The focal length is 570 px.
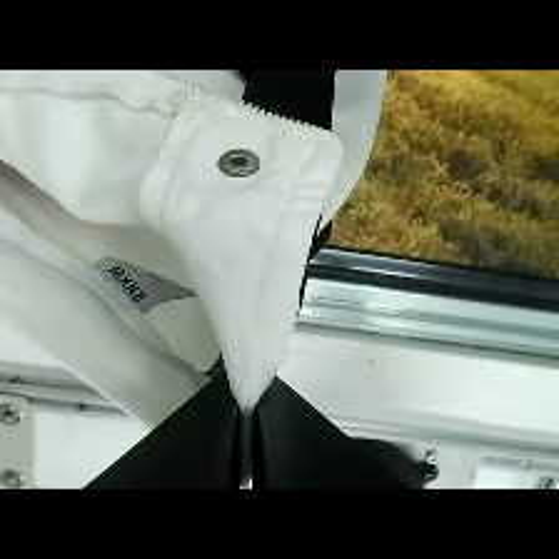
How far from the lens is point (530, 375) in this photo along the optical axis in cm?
45.6

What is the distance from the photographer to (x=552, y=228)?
41.0cm

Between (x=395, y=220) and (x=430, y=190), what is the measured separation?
3.2 centimetres

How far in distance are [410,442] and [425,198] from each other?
199mm

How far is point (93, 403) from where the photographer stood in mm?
474

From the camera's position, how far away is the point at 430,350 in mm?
449

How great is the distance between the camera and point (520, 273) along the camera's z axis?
0.427 meters

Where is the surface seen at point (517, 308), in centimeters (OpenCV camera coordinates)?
(21.0, -0.1, 43.8)

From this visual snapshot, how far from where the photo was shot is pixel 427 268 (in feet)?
1.394

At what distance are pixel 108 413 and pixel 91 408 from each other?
15 mm

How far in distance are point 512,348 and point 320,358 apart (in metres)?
0.151

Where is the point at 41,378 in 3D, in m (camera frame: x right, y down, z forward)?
(-0.165, 0.056, 0.470)

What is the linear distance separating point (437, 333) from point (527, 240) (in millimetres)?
92

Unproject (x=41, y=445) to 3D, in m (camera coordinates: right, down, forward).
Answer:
(-0.172, 0.116, 0.490)

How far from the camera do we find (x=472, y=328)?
445 millimetres

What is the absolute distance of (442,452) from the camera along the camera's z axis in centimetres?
47.2

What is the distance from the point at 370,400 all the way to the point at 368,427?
0.078 feet

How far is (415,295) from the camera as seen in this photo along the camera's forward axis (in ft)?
1.423
